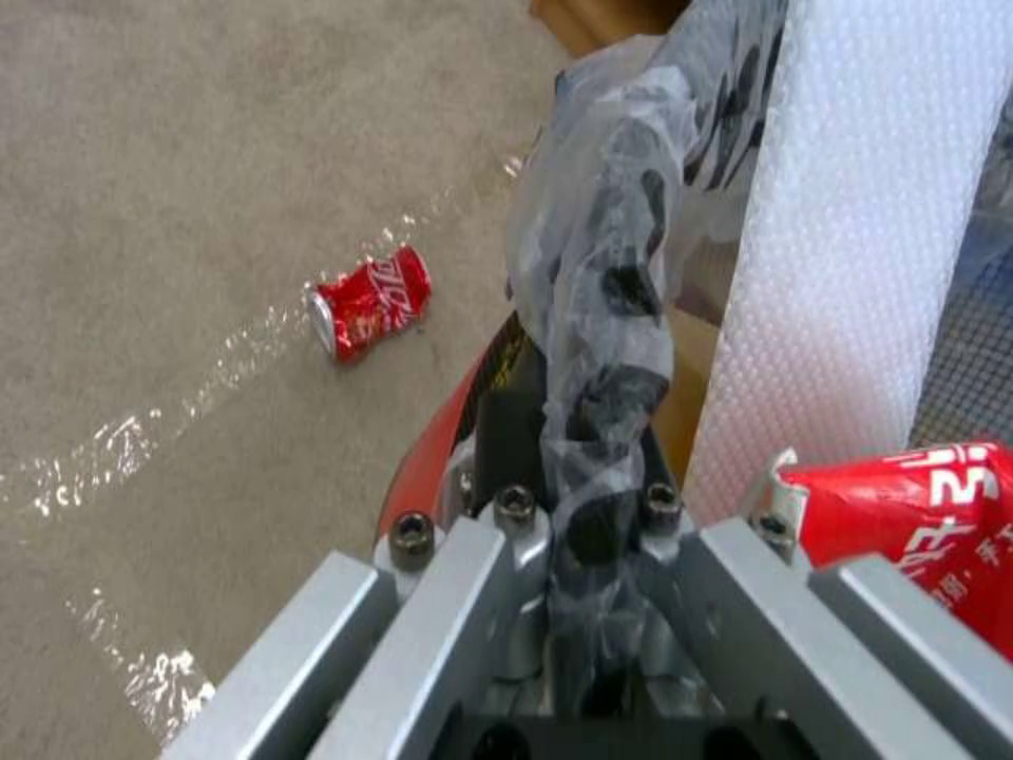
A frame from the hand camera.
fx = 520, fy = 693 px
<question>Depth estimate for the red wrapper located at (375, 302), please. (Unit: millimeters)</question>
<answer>It's about 551mm away.</answer>
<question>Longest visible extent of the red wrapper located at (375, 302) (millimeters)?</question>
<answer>124mm, roughly.</answer>
